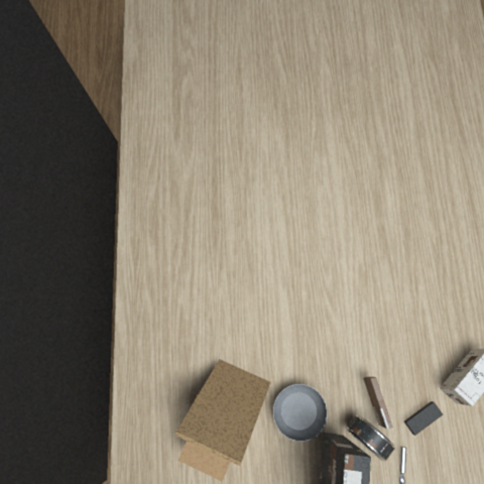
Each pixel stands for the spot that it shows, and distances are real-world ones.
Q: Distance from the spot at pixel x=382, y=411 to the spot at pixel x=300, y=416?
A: 153 mm
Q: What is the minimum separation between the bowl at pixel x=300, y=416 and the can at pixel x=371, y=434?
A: 38 mm
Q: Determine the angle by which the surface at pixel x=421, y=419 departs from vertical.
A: 89°
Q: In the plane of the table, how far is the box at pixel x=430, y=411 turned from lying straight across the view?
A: 33°
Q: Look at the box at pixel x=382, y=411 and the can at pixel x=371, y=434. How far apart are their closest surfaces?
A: 12 mm
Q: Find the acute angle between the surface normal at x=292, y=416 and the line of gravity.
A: 0°
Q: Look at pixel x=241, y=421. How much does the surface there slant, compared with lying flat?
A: 56°
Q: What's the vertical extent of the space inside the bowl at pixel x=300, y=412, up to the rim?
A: 30 mm
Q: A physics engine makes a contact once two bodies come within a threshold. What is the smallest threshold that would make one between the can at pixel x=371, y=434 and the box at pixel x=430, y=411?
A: 49 mm
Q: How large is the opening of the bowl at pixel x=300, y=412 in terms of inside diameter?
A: 98 mm
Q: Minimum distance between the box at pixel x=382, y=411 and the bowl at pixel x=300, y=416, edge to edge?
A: 88 mm
